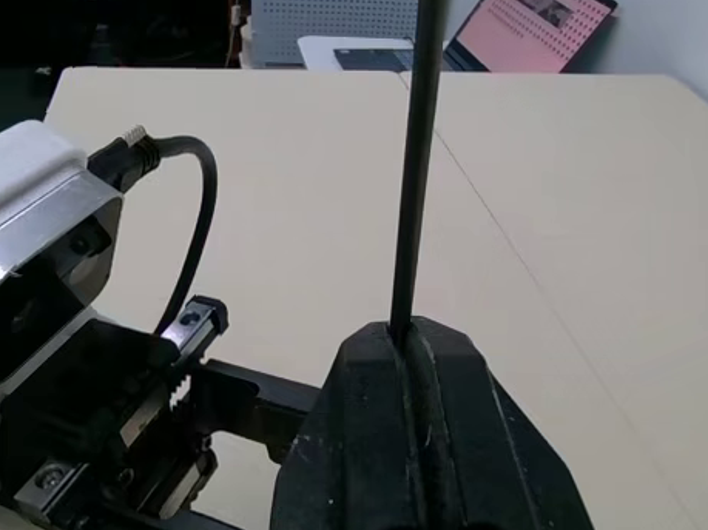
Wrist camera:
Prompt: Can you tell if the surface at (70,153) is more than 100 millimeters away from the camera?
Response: Yes.

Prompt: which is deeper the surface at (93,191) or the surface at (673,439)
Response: Of the surface at (93,191) and the surface at (673,439), the one with the larger depth is the surface at (673,439).

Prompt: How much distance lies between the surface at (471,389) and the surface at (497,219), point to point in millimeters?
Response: The vector from the surface at (471,389) to the surface at (497,219) has a length of 446 millimeters.

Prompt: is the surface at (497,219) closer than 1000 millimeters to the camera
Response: Yes.

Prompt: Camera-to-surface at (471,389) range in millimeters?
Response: Measured from the camera, the surface at (471,389) is 72 millimeters away.

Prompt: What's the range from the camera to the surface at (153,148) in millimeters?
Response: The camera sees the surface at (153,148) at a depth of 170 millimeters.

